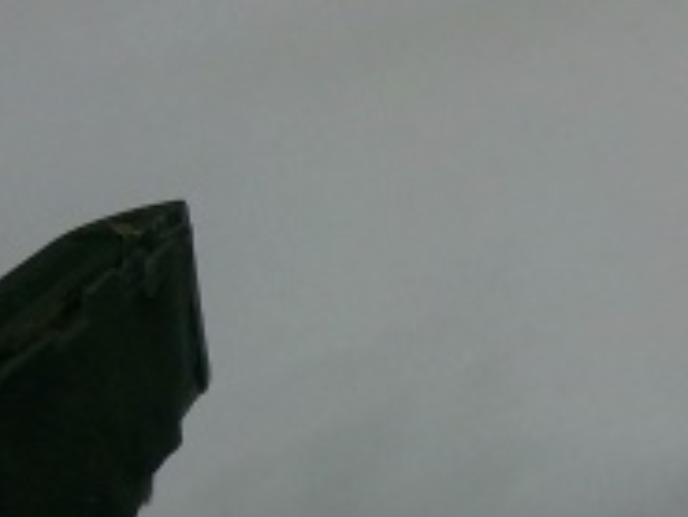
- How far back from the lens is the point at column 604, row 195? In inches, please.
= 9.1
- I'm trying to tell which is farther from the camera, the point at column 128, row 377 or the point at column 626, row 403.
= point at column 626, row 403
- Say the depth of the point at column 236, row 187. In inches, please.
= 10.1
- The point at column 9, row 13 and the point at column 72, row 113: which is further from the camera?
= point at column 9, row 13
